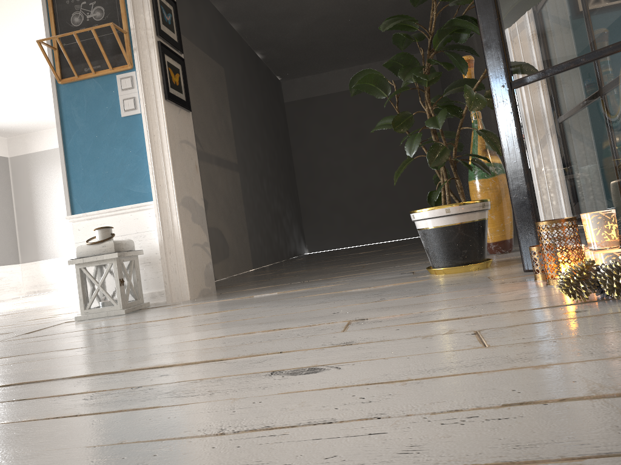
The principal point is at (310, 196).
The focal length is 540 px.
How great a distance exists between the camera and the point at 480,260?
2318 millimetres

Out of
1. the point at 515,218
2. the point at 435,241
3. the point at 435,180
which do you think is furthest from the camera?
the point at 435,180

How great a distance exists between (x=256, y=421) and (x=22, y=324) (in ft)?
9.73

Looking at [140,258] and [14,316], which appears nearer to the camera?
[140,258]

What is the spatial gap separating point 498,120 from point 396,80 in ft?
23.8

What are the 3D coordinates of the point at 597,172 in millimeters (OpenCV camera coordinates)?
(885, -73, 1654)

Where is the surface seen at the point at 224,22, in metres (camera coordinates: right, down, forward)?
(-1.02, -2.05, 6.33)

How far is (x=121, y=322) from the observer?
7.74ft

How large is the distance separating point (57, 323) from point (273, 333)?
1.86 meters

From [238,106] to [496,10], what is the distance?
4.73 metres

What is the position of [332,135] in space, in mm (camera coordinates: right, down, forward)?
(374, -1026, 9075)

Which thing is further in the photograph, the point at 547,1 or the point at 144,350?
the point at 547,1

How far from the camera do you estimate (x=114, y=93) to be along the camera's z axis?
3218mm

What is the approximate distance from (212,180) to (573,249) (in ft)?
12.9

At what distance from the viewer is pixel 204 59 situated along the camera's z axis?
538 centimetres

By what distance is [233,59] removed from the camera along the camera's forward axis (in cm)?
649

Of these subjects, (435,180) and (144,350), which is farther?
(435,180)

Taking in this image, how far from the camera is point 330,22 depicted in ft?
23.1

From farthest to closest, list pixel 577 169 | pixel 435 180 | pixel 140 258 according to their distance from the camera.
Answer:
pixel 140 258 → pixel 435 180 → pixel 577 169

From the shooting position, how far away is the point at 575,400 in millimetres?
646

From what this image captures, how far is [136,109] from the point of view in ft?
10.4

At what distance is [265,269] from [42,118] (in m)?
5.95

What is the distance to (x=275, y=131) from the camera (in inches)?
321
